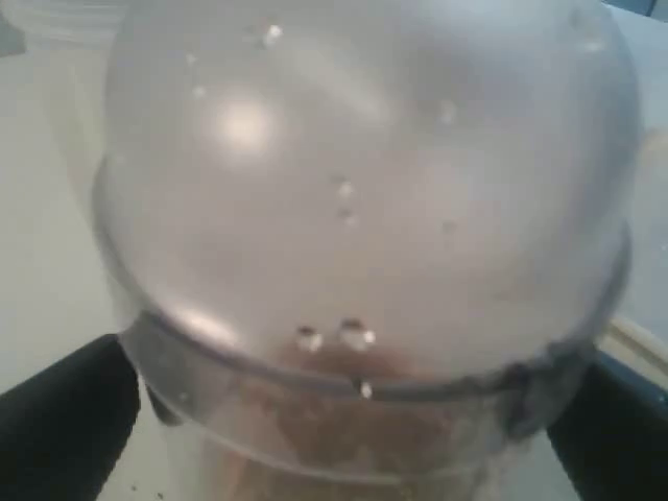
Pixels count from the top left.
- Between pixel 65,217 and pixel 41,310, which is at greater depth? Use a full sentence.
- For pixel 65,217 versus pixel 41,310, the deeper object is pixel 65,217.
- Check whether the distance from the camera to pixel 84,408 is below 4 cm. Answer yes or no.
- no
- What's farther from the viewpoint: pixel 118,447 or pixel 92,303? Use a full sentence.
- Between pixel 118,447 and pixel 92,303, the more distant from the lens is pixel 92,303.
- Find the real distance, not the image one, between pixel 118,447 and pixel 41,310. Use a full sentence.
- The direct distance between pixel 118,447 and pixel 41,310 works out to 19.0 cm.
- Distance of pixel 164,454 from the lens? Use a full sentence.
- In this image, the depth of pixel 164,454 is roughly 21.3 cm.
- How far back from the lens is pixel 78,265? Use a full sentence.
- Along the camera's viewing axis, pixel 78,265 is 29.6 cm out.
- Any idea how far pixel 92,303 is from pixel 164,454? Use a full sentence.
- In the real scene, pixel 92,303 and pixel 164,454 are separated by 9.9 cm, point to point.
